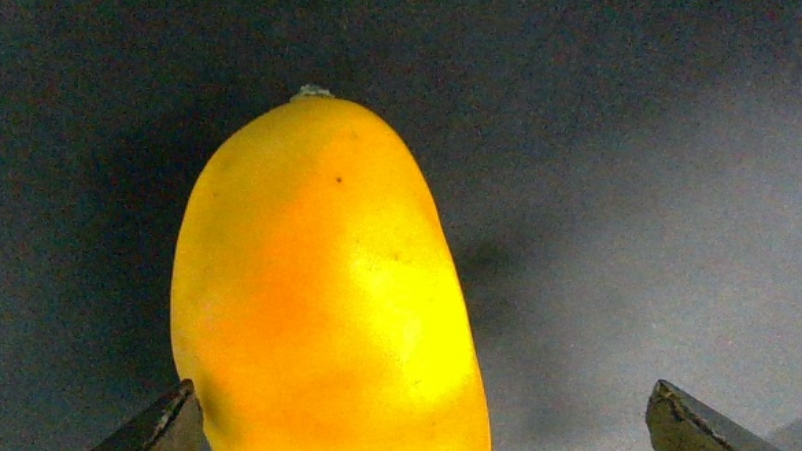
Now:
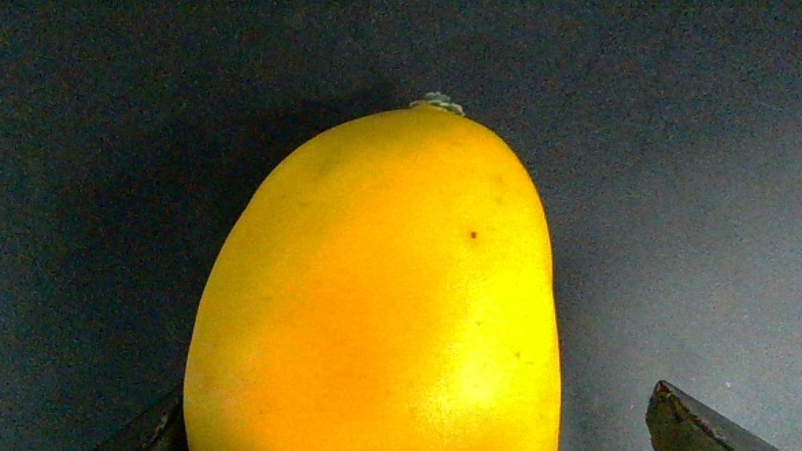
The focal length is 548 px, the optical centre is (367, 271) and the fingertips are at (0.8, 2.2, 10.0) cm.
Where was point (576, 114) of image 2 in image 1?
[518, 101]
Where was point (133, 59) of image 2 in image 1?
[149, 65]
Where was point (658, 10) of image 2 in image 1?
[586, 7]
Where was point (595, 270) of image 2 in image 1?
[540, 237]
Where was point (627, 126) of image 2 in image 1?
[561, 110]
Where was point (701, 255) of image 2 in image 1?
[629, 218]
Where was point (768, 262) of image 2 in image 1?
[688, 223]
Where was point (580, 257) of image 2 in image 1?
[525, 225]
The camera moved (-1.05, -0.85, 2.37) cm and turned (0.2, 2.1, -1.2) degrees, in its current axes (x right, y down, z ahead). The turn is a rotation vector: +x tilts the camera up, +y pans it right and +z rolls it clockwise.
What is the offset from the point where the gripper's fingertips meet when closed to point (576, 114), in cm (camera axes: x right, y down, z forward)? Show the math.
In image 1: (518, 101)
Lens distortion: small
With the camera's turn undone = (518, 101) rotated by (-0.2, -2.1, 1.2) degrees = (500, 108)
Parallax in x = 500 - 576 = -76 px
Pixels from centre = 500 - 367 = 133 px
Depth = (focal length · move right - pixels from centre · move ahead) / parallax = (548 · (-1.05) - 133 · 2.37) / (-76) = (-575.4 - 315.21) / (-76) = -890.61 / (-76) = 11.7 cm
Right of the camera = (x - centre x) · depth / focal length = (576 - 367) · 11.7 / 548 = 4.5 cm
Down from the camera = (y - centre y) · depth / focal length = (114 - 271) · 11.7 / 548 = -3.4 cm
From the fingertips = (right, down, depth) - fingertips = (4.5, -3.4, 11.7) - (0.8, 2.2, 10.0) = (3.7, -5.6, 1.7) cm
If I closed now, would that point be between the fingertips? no
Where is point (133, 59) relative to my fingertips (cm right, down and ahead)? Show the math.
In image 1: (149, 65)
Lens distortion: small
With the camera's turn undone = (149, 65) rotated by (-0.2, -2.1, 1.2) degrees = (130, 59)
Parallax in x = 130 - 133 = -3 px, too small to triangulate
Estimated depth ≈ 11.5 cm
Right of the camera = (x - centre x) · depth / focal length = (133 - 367) · 11.5 / 548 = -4.9 cm
Down from the camera = (y - centre y) · depth / focal length = (59 - 271) · 11.5 / 548 = -4.4 cm
From the fingertips = (right, down, depth) - fingertips = (-4.9, -4.4, 11.5) - (0.8, 2.2, 10.0) = (-5.7, -6.6, 1.5) cm
If I closed now, would that point be between the fingertips? no
